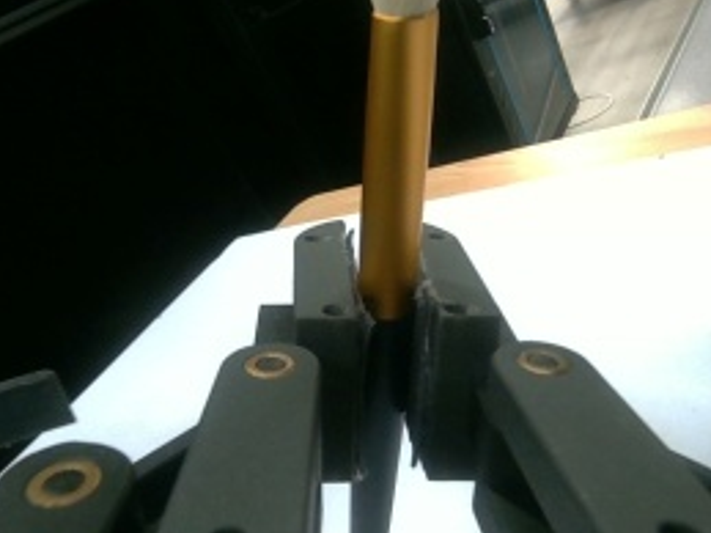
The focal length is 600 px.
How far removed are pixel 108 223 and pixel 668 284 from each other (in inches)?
44.35

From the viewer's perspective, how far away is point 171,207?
4.284 feet

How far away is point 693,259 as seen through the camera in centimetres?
27.5

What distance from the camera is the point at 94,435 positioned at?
0.406 metres

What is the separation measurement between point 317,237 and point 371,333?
0.024 m

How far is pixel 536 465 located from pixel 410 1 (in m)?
0.061

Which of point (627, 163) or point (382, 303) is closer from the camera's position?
point (382, 303)

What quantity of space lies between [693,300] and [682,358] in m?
0.034

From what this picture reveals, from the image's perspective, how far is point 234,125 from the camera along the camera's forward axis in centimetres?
144.6

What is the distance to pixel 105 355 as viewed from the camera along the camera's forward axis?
3.833ft

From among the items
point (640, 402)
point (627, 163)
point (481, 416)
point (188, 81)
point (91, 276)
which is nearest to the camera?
point (481, 416)

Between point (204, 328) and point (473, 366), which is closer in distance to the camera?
point (473, 366)

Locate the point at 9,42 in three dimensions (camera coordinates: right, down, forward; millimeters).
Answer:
(-633, -409, 1074)

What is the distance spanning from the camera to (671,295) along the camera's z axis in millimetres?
264

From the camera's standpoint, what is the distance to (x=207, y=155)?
1.386 meters

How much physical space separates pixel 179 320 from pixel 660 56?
2.268 meters

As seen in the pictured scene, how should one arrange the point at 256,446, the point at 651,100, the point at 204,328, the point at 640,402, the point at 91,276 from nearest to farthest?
the point at 256,446 < the point at 640,402 < the point at 204,328 < the point at 91,276 < the point at 651,100

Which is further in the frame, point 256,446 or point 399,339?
point 399,339

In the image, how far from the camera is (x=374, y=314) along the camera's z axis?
94 millimetres

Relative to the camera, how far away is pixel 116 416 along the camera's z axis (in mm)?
413

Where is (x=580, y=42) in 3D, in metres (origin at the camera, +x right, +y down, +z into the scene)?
(1.018, -1.013, 2.789)

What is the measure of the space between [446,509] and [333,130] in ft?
4.428

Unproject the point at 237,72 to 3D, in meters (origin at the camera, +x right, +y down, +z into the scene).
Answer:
(-0.287, -0.467, 1.450)
